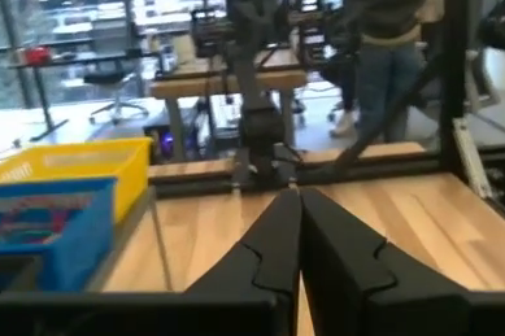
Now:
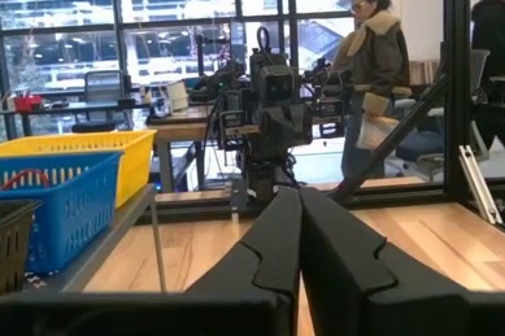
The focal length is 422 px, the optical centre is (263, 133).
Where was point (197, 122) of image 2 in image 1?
[204, 77]
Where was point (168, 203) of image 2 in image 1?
[173, 177]
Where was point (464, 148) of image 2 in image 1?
[458, 121]
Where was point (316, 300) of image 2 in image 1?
on the gripper
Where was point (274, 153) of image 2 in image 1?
[272, 131]
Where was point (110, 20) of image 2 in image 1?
out of view
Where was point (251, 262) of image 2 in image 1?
on the gripper
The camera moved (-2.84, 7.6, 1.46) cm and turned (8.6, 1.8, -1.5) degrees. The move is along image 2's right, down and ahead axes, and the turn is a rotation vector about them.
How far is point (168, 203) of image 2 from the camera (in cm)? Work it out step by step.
Same point in image 1: (173, 177)
Lens distortion: small
Without the rotation = (173, 177) rotated by (-8.6, -1.8, 1.5) degrees = (154, 240)
Parallax in y = 240 - 203 = 37 px
Pixels from centre = 240 - 133 = 107 px
Depth = (focal length · move down - pixels from centre · move ahead) / parallax = (422 · 7.6 - 107 · 1.46) / 37 = (3207.2 - 156.22) / 37 = 3050.98 / 37 = 82.5 cm
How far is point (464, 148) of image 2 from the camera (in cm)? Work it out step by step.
Same point in image 1: (458, 121)
Lens distortion: small
Without the rotation = (458, 121) rotated by (-8.6, -1.8, 1.5) degrees = (443, 189)
Parallax in y = 189 - 148 = 41 px
Pixels from centre = 189 - 133 = 56 px
Depth = (focal length · move down - pixels from centre · move ahead) / parallax = (422 · 7.6 - 56 · 1.46) / 41 = (3207.2 - 81.76) / 41 = 3125.44 / 41 = 76.2 cm
